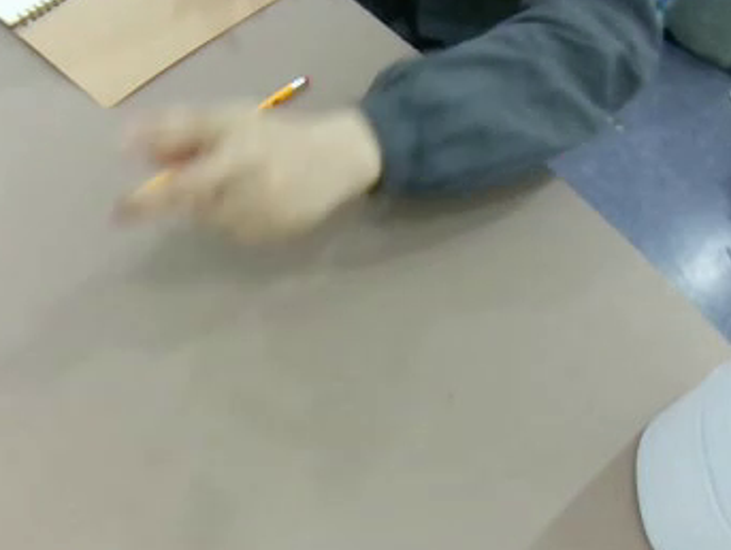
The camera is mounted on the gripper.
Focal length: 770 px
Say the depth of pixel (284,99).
Approximately 60.7 centimetres.
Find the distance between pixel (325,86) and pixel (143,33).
Straight line: 16.5 centimetres.
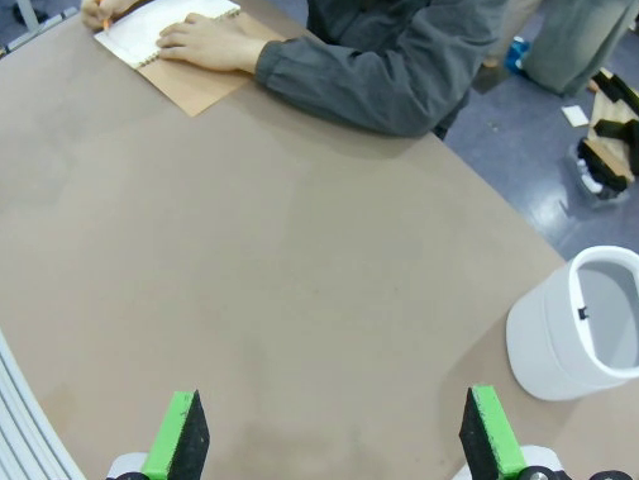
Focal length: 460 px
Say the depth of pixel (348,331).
Approximately 47.5 centimetres.
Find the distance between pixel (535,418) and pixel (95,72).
Straight line: 76.0 centimetres.
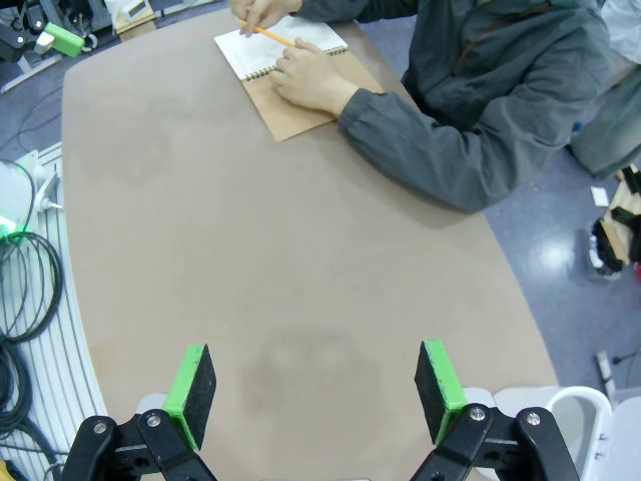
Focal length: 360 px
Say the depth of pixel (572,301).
Approximately 141.7 centimetres.
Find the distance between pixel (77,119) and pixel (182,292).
Straight line: 39.2 centimetres.
